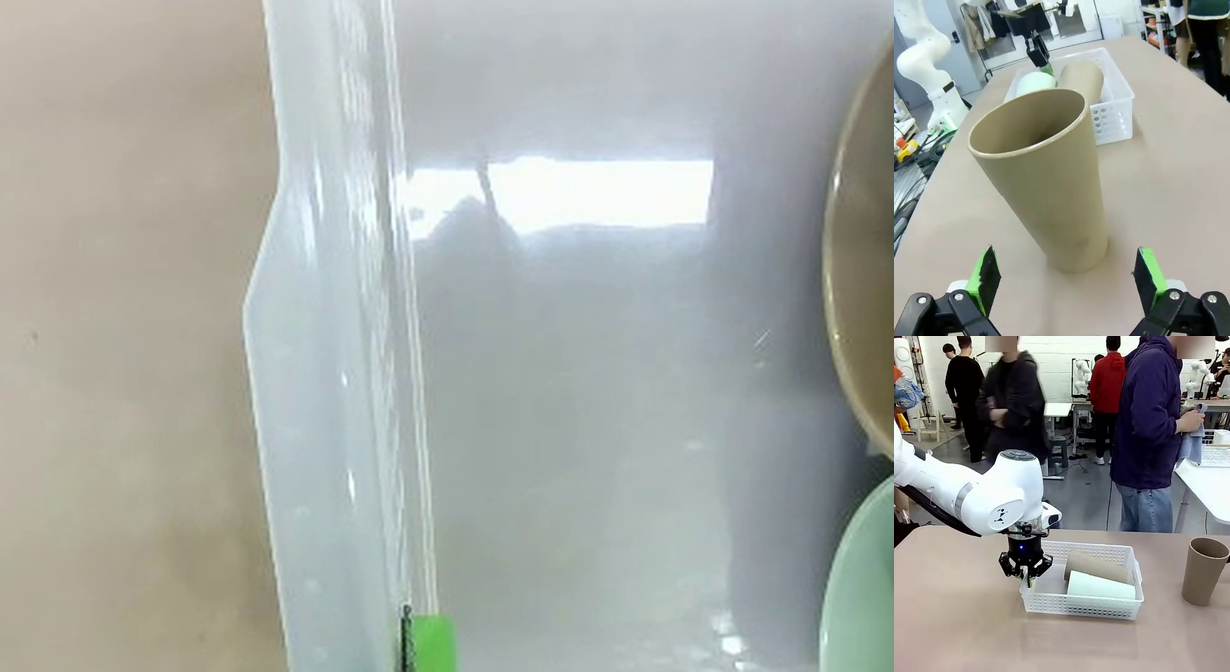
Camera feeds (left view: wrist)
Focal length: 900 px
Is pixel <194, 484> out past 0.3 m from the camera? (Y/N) N
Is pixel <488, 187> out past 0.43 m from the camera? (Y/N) N
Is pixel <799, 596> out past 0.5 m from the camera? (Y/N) N
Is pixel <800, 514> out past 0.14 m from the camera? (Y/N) Y
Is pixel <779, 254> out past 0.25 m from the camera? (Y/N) N
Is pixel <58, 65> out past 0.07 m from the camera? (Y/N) Y
